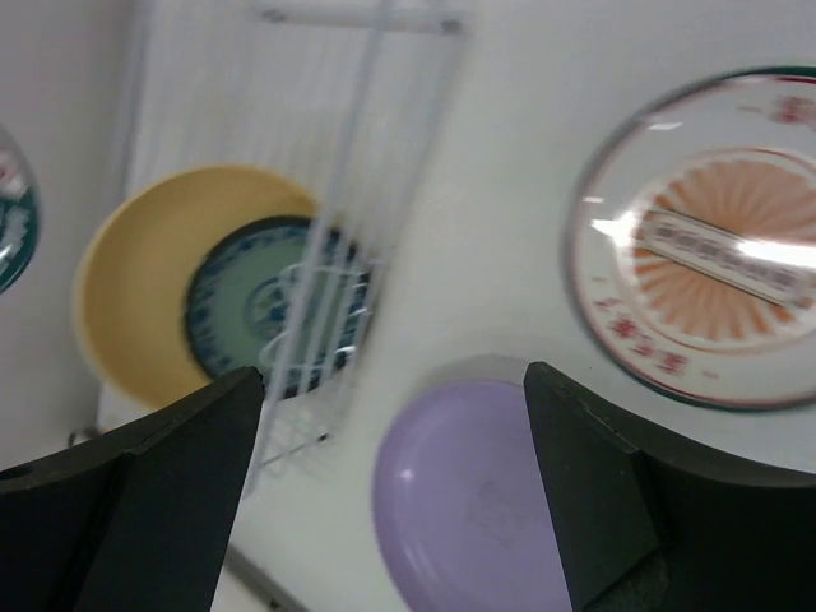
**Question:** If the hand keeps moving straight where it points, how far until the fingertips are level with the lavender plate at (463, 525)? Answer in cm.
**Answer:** 3.6 centimeters

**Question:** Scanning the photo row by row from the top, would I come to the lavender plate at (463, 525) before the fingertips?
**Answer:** no

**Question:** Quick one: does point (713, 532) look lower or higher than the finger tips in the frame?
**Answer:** lower

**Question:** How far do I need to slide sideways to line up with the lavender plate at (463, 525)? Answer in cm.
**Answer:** right 4.5 centimeters

